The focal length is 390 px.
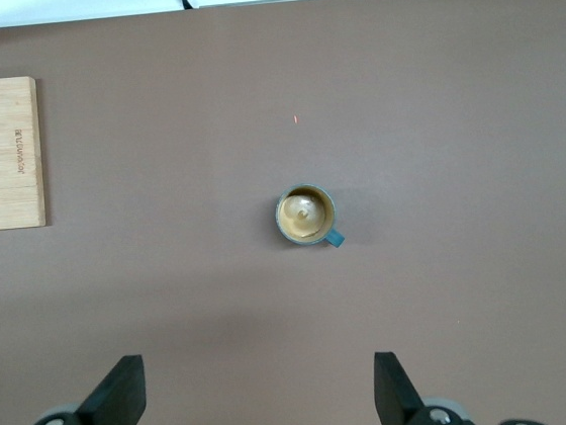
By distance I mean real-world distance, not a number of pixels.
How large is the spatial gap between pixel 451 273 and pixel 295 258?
24.7 cm

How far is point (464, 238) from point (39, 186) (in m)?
0.682

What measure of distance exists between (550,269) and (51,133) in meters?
0.830

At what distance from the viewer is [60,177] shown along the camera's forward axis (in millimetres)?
632

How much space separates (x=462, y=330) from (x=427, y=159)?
0.276 metres

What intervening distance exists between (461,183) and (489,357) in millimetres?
278

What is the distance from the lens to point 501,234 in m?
0.613

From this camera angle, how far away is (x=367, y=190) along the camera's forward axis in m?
0.621

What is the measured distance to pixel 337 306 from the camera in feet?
2.015

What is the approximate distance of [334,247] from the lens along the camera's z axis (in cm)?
61.8

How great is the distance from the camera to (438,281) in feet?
2.009

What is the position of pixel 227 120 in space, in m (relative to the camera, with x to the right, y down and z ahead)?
(-0.088, -0.146, 0.629)

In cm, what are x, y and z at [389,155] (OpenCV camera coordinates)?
(16.9, -9.1, 62.2)

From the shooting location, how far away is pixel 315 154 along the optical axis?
624 millimetres

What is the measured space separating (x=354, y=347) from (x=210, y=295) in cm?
24.1

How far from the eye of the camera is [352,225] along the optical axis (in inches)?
24.37

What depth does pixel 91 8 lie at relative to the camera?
63.8 cm

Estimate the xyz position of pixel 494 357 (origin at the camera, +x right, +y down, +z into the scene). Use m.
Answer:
(0.333, 0.229, 0.605)
